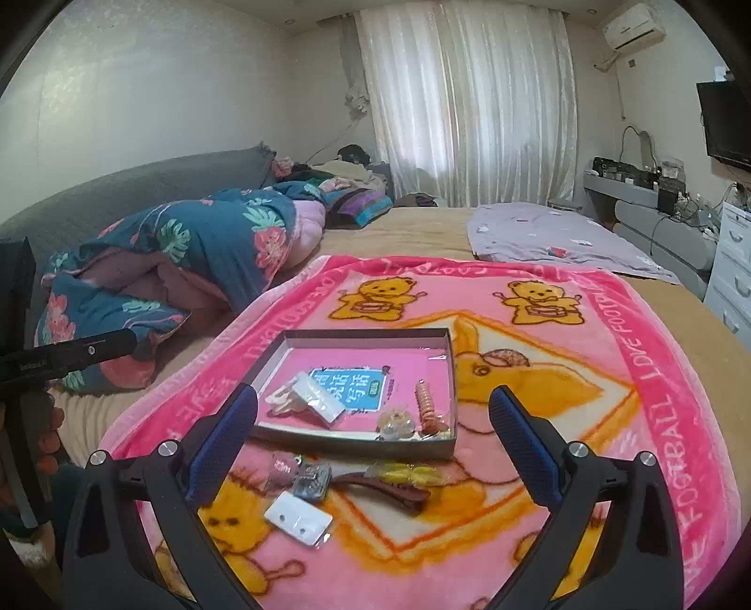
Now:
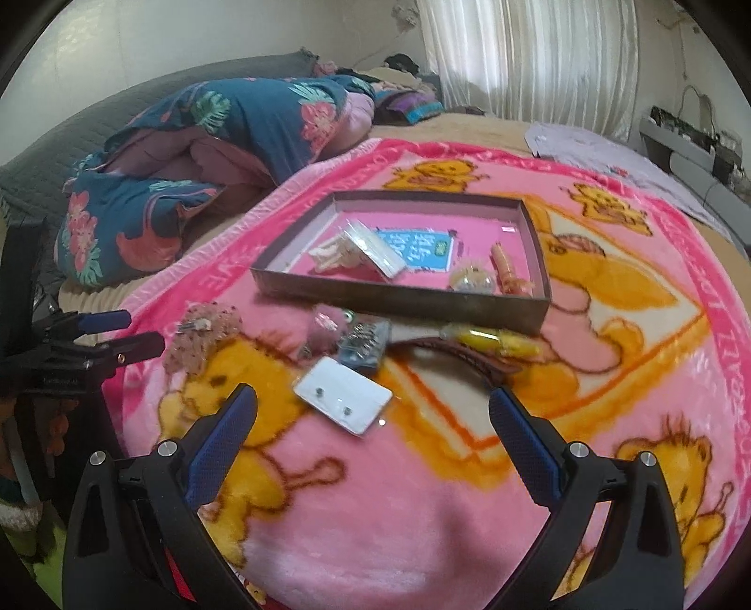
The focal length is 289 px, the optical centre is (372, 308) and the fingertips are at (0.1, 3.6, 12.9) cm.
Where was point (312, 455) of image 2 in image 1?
[282, 558]
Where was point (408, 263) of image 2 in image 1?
[346, 406]
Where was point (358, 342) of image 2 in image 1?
[306, 482]
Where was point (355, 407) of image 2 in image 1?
[307, 527]
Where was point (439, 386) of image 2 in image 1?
[368, 509]
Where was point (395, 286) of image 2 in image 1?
[333, 436]
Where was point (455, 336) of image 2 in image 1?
[377, 476]
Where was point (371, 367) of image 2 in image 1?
[317, 499]
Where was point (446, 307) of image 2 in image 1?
[374, 449]
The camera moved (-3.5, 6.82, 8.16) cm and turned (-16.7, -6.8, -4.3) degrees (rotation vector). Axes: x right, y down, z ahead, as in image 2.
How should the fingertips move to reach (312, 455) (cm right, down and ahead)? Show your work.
Same point in image 1: (282, 558)
Lens distortion: too large to triangulate
Depth by eye ≈ 17.3 cm
Right of the camera ≈ -4.0 cm
Down from the camera ≈ 9.9 cm
Offset = (right, down, depth) - fingertips = (-4.0, 9.9, 17.3) - (0.1, 3.6, 12.9) = (-4.1, 6.3, 4.4) cm
Between the fingers? no
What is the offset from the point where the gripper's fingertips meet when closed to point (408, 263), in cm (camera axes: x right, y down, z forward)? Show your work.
Same point in image 1: (346, 406)
Lens distortion: too large to triangulate
Depth by eye ≈ 32.6 cm
Right of the camera = (x - centre x) * depth / focal length = (408 - 372) * 32.6 / 289 = 4.1 cm
Down from the camera = (y - centre y) * depth / focal length = (263 - 308) * 32.6 / 289 = -5.1 cm
Offset = (right, down, depth) - fingertips = (4.1, -5.1, 32.6) - (0.1, 3.6, 12.9) = (4.0, -8.7, 19.7) cm
Between the fingers? no
